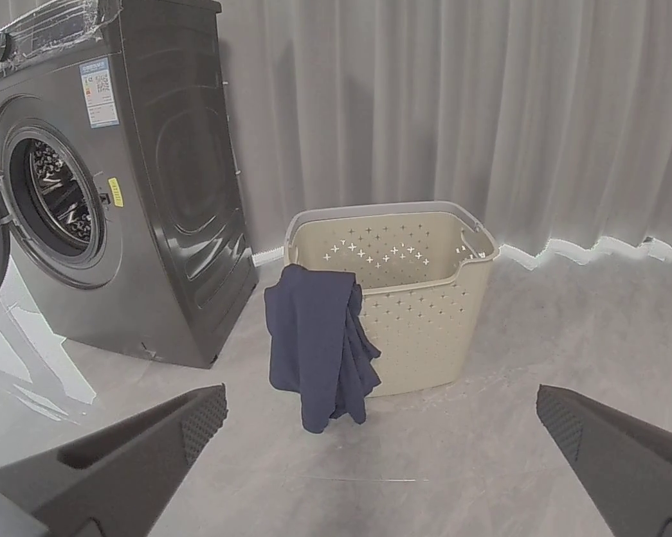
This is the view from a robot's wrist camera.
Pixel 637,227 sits 98.6 cm from the camera.
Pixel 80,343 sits 89.0 cm from the camera.
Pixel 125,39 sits 41.8 cm from the camera.
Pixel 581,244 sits 107.0 cm from the camera.
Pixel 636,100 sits 72.1 cm from the camera.
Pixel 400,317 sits 57.6 cm from the camera.
